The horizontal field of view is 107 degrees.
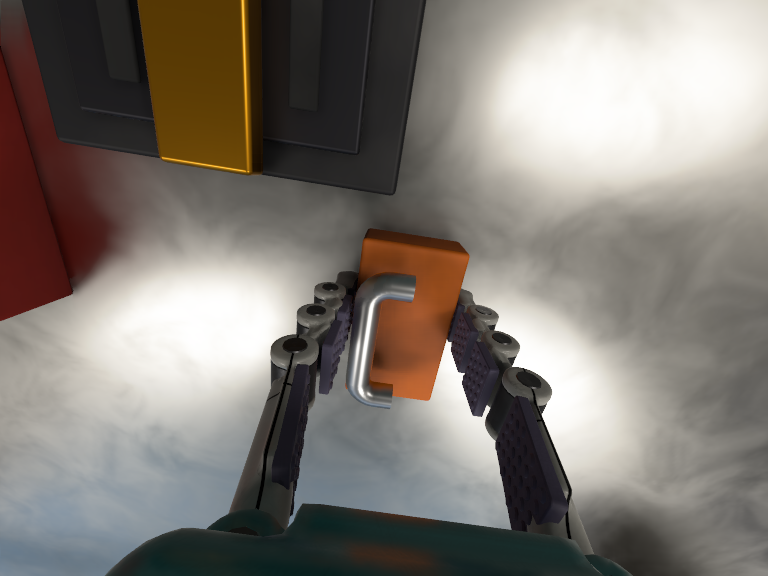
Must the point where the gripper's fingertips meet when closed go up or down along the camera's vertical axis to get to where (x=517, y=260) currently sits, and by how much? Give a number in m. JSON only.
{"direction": "up", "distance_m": 0.028}

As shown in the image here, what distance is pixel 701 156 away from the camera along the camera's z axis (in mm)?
137

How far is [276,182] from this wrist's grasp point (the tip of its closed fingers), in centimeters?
9.7

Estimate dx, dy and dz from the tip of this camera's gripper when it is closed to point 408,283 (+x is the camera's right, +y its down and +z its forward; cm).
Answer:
(0.0, -1.5, -3.4)

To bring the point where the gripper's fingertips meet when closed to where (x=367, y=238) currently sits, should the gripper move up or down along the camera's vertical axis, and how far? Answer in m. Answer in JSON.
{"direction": "up", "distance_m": 0.035}

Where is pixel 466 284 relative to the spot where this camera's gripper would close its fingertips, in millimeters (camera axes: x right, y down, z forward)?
(39, -15, 19)

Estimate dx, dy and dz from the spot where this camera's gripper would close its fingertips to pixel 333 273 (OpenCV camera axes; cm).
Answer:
(-4.0, -2.2, 2.1)

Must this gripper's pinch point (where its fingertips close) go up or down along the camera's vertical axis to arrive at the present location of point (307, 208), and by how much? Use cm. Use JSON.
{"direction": "up", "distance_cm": 5.7}

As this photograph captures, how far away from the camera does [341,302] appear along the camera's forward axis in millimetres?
125

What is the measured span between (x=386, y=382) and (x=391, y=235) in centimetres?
8.1

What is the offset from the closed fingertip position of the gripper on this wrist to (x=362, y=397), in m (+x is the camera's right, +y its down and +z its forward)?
(-0.020, 0.040, -0.011)

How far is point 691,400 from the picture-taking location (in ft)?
0.62

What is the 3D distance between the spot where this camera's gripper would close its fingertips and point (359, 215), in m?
0.06

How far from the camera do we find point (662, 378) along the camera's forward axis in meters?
0.18

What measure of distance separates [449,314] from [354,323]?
4.9 cm

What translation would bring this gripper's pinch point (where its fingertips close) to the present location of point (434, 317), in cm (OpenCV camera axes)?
(1.5, 0.2, -0.6)

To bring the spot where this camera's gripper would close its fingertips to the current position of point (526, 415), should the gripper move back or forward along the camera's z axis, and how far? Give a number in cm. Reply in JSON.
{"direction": "back", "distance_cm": 6.9}

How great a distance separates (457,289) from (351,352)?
5.8cm

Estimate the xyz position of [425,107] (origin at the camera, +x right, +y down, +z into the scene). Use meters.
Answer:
(0.020, -0.086, 0.135)

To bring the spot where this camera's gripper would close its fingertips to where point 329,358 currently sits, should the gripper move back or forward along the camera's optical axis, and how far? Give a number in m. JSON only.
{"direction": "back", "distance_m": 0.052}
